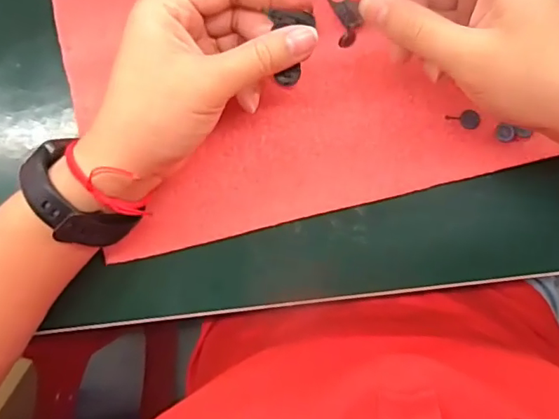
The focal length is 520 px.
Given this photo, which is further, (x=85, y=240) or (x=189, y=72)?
(x=85, y=240)

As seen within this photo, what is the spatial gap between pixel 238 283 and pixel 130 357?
0.735 meters

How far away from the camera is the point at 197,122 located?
23.6 centimetres

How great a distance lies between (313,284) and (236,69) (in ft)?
0.454

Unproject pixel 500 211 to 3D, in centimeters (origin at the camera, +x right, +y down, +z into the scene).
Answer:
(12.8, 0.0, 29.4)

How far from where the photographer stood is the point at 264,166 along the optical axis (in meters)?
0.305

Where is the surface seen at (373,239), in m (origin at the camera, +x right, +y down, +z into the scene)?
(0.057, 0.017, 0.310)

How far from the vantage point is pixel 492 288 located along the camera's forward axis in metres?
0.448

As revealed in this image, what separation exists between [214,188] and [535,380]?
202 mm

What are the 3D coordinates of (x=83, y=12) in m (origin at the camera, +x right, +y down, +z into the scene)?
(-0.118, -0.121, 0.310)

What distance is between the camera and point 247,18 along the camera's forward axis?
26.2 centimetres

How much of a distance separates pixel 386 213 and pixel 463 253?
0.051 m

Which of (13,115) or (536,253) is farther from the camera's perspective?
(13,115)

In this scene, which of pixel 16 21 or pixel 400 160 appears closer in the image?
pixel 400 160

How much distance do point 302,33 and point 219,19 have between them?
0.049 metres

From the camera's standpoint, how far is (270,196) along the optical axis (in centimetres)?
30.5

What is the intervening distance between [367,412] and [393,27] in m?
0.182

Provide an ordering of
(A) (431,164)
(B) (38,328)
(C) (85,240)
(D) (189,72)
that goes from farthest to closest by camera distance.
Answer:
1. (B) (38,328)
2. (A) (431,164)
3. (C) (85,240)
4. (D) (189,72)

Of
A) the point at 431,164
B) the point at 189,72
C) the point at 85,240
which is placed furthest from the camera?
the point at 431,164

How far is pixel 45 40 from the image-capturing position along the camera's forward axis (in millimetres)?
322

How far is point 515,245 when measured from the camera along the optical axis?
0.976ft

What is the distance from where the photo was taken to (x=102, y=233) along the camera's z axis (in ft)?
0.876

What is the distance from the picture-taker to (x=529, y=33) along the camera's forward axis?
0.197 metres
